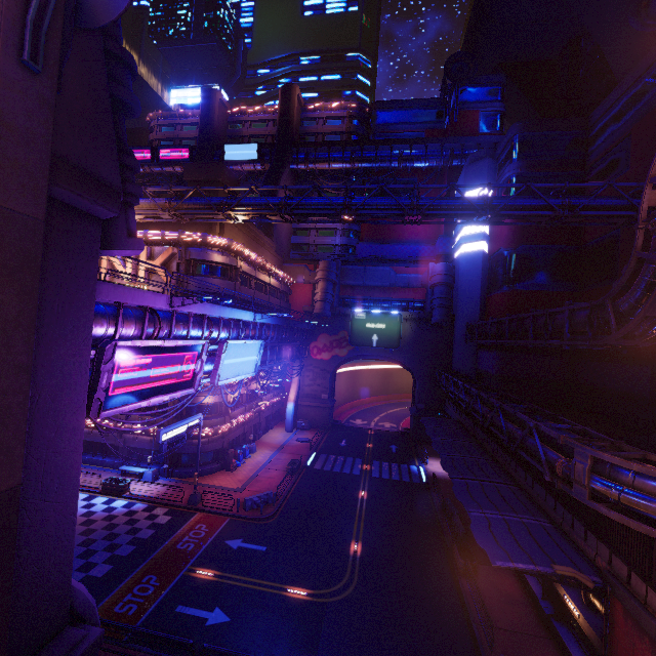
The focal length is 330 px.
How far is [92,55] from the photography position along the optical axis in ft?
34.0

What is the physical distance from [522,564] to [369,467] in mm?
24677

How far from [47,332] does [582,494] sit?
19360 mm

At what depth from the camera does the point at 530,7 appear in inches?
2152

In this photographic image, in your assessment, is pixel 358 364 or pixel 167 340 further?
pixel 358 364

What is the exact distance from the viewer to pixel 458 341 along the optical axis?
46406 millimetres

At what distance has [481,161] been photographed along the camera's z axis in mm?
45656

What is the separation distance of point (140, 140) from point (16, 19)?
8335cm

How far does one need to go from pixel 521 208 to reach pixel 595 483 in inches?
711

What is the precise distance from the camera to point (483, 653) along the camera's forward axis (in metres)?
15.3

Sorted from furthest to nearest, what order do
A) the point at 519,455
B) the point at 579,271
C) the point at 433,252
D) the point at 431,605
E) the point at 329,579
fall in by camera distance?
the point at 433,252 > the point at 579,271 > the point at 519,455 > the point at 329,579 > the point at 431,605

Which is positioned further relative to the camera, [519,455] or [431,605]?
[519,455]

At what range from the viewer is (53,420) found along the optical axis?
9.60 meters

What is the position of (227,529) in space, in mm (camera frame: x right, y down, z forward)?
(-7325, 14613, 23797)

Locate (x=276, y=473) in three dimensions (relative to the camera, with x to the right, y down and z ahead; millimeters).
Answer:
(-5272, 14772, 33406)

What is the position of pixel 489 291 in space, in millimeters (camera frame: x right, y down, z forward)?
(21564, -4860, 43812)

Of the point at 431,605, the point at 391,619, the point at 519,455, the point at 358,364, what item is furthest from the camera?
the point at 358,364

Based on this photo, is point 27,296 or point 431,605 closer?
point 27,296

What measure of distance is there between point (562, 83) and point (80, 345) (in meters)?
85.8

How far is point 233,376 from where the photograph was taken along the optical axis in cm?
2395

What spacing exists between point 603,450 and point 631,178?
29.2 meters

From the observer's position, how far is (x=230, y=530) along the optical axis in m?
23.7

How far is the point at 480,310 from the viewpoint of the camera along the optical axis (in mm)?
44406
